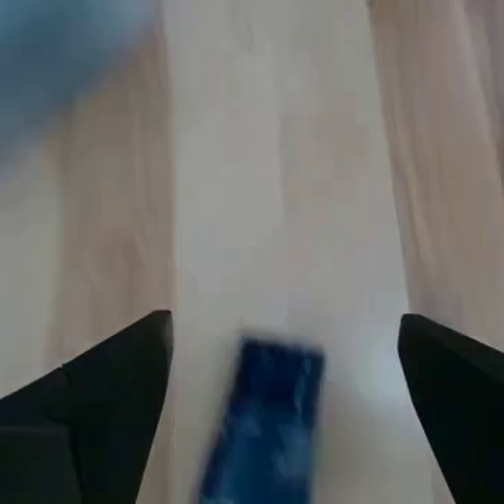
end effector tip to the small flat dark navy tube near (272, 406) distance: 1.6 in.
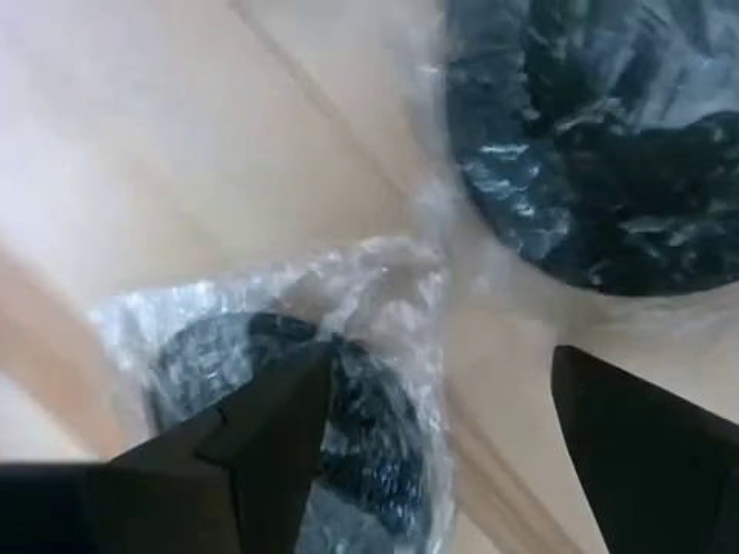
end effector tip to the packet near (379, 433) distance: 1.3 in.
